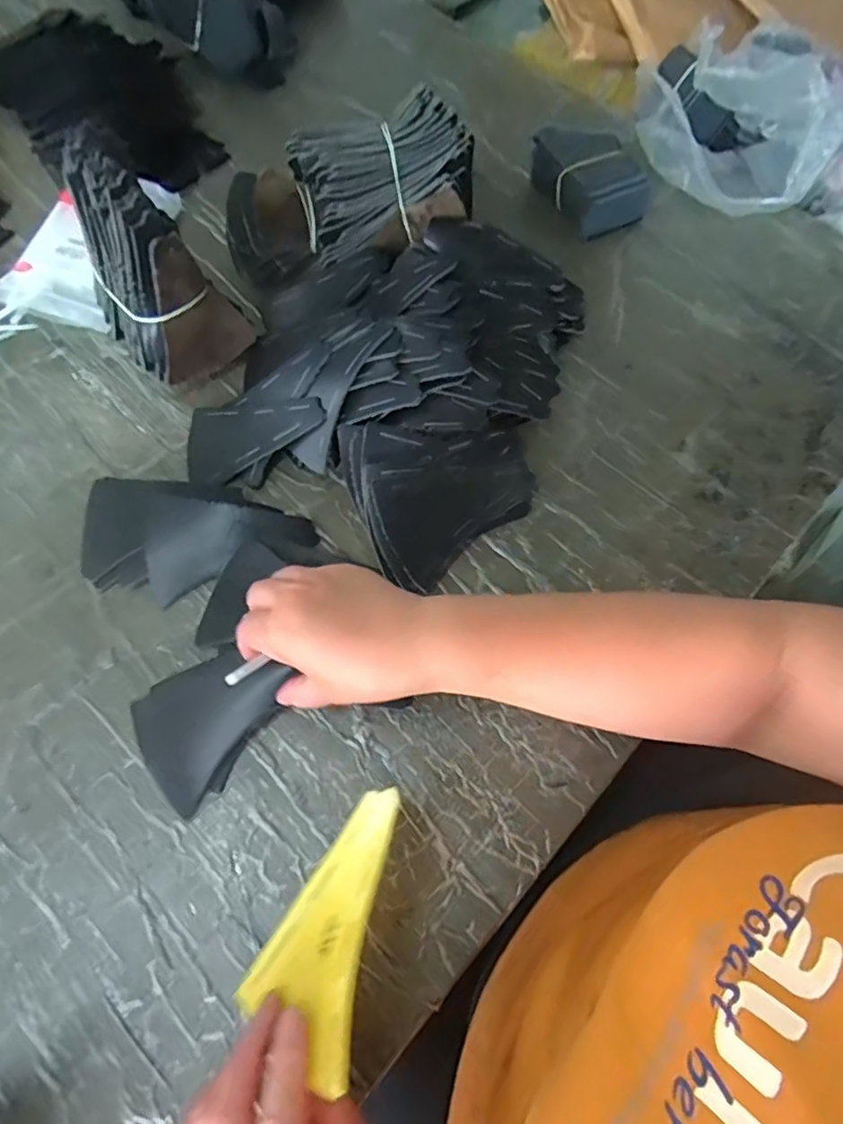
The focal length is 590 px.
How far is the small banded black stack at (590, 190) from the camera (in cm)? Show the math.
Endpoints: (531, 181), (649, 182)
Actual size: about 11.6 cm
Size in the image = sqrt((649 - 531)^2 + (182 - 181)^2) = 118 px
Distance = focal length * actual size / size in the image = 590 * 11.6 / 118 = 58.0 cm
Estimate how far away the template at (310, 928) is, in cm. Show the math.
Endpoints: (377, 790), (319, 1098)
Actual size: about 16.3 cm
Size in the image = sqrt((377 - 319)^2 + (1098 - 790)^2) = 313 px
Distance = focal length * actual size / size in the image = 590 * 16.3 / 313 = 30.7 cm
